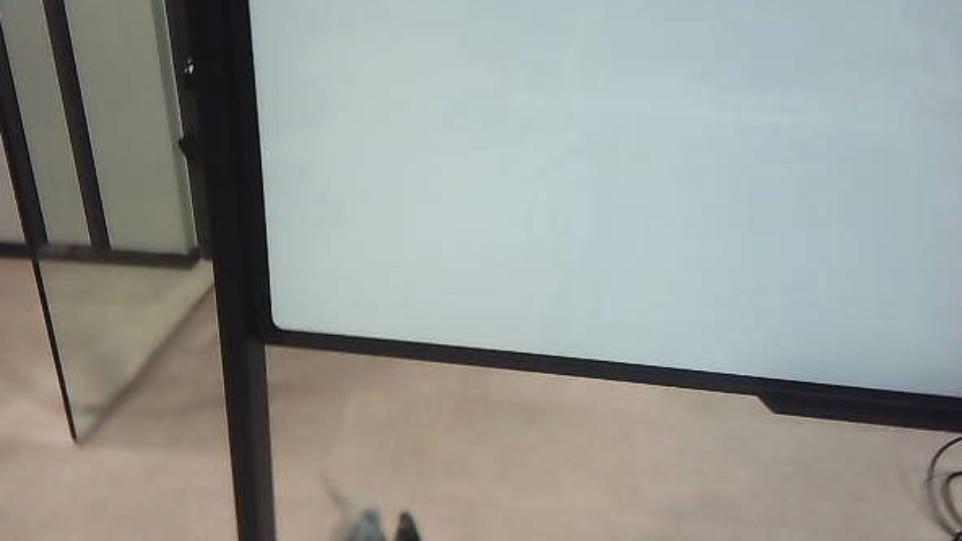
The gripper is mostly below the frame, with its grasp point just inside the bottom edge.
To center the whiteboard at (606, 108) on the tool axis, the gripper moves 0.105 metres right and 0.078 metres down.
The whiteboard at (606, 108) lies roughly 0.426 metres from the fingertips.
